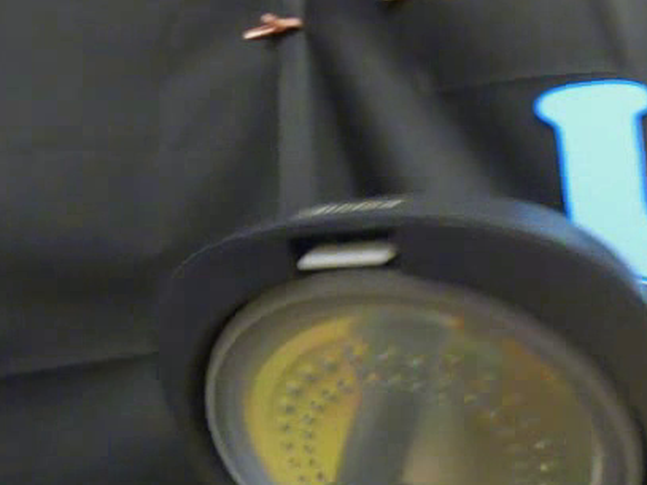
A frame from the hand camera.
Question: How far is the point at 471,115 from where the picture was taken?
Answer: It's roughly 0.694 metres from the lens.

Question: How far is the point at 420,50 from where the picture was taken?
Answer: It's roughly 0.776 metres from the lens.

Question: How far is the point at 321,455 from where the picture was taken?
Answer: It's roughly 0.217 metres from the lens.

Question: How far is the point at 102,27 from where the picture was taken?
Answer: It's roughly 0.870 metres from the lens.

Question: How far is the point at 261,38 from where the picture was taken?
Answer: It's roughly 0.946 metres from the lens.

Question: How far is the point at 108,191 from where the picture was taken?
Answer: It's roughly 0.898 metres from the lens.

